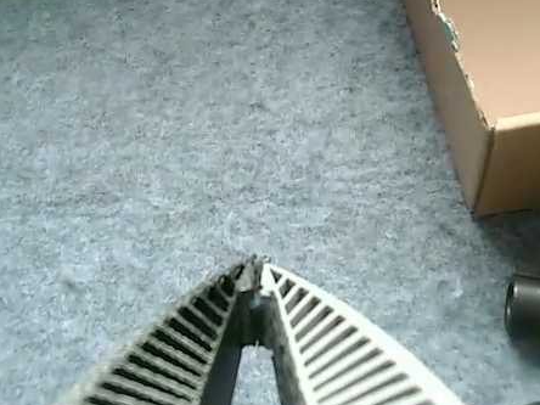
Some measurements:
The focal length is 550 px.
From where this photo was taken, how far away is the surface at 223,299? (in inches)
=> 5
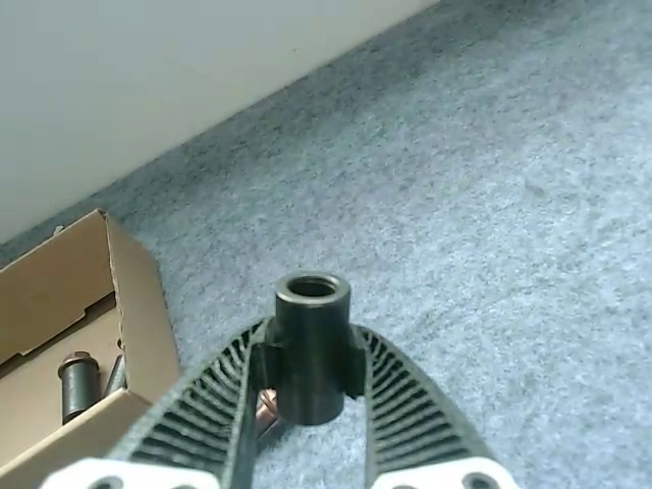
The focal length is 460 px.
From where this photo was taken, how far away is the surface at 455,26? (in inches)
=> 15
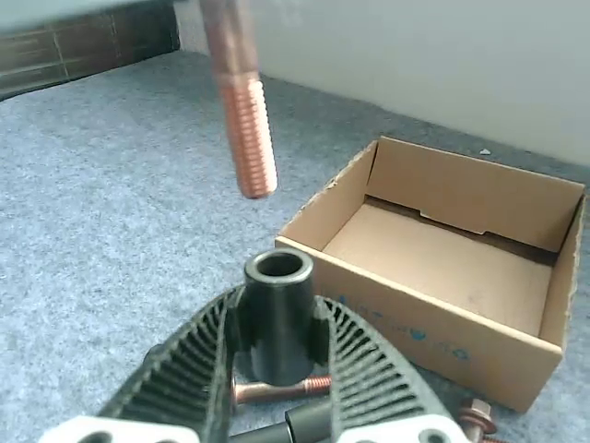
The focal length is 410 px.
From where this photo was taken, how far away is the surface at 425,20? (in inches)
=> 17
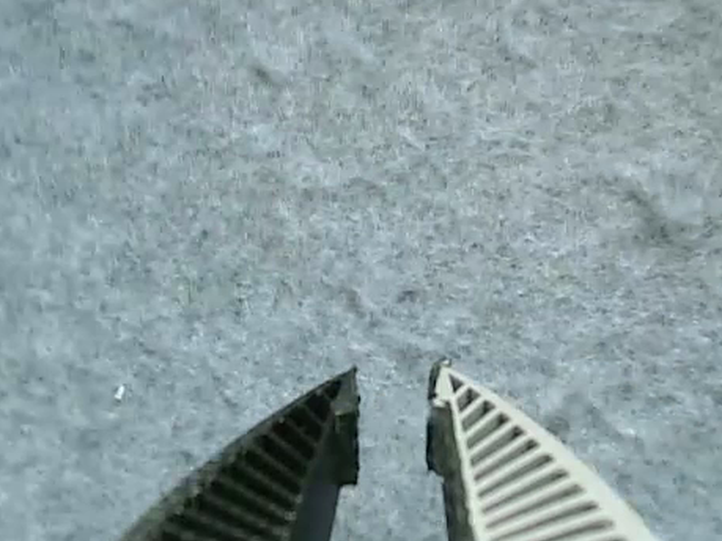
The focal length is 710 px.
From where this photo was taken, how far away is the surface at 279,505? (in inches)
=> 4
